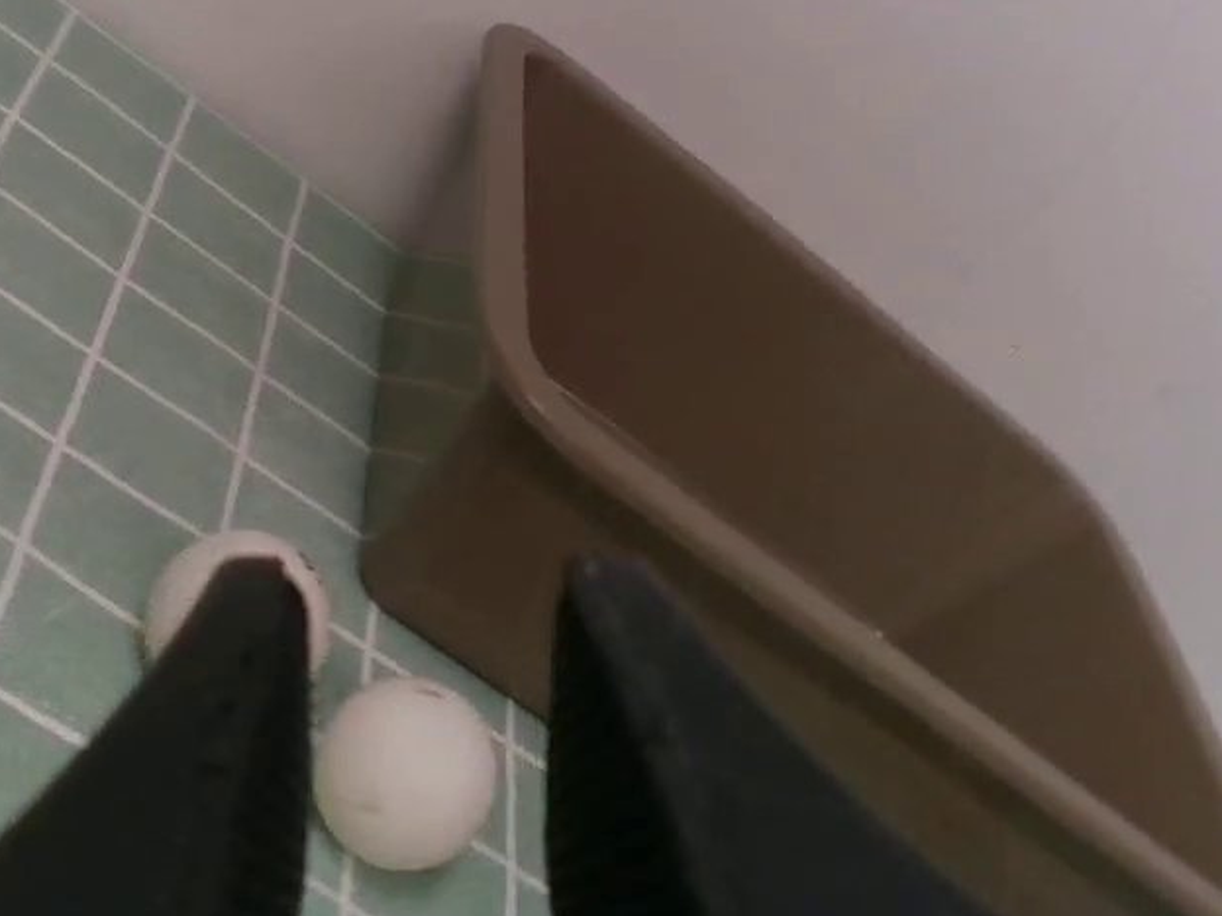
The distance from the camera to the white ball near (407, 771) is 371 mm.
